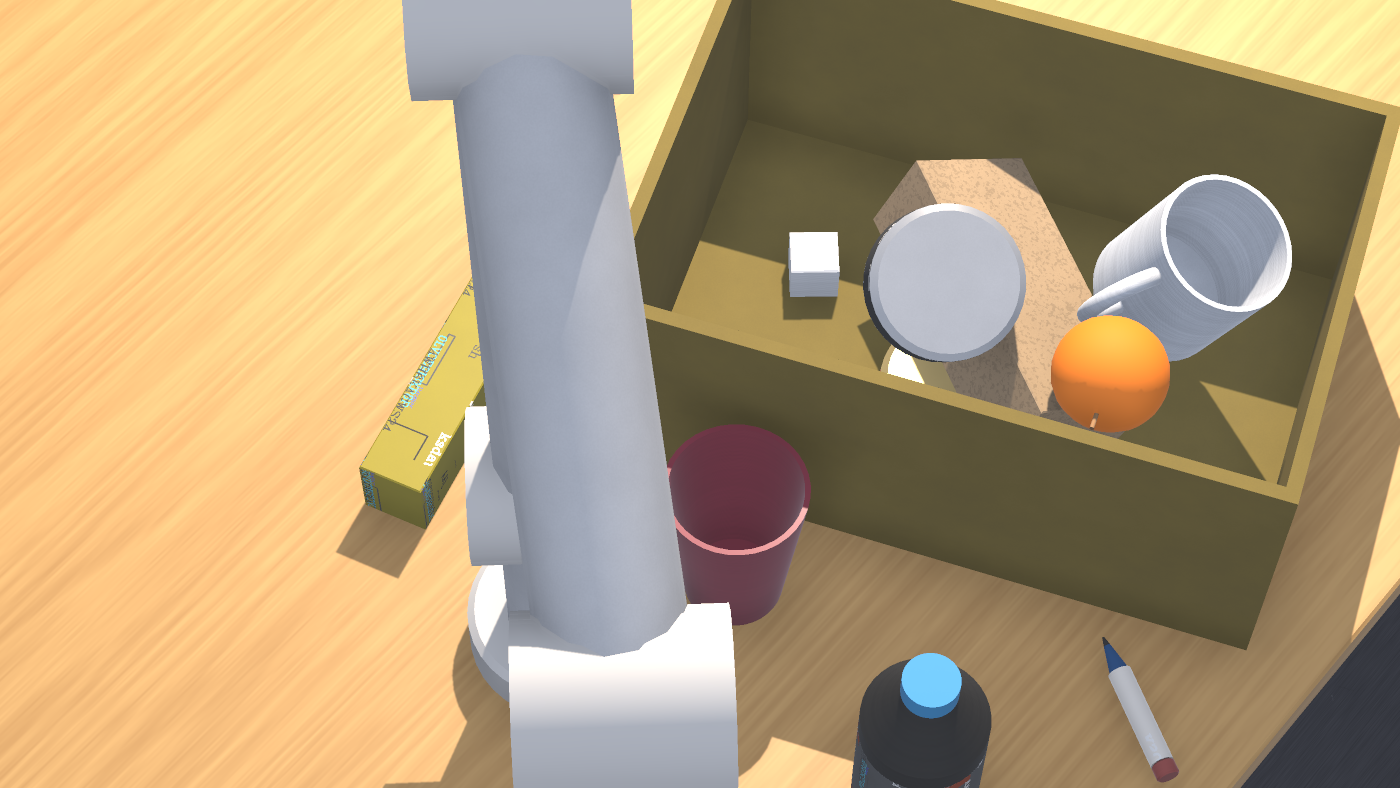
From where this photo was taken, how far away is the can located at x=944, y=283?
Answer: about 6 ft
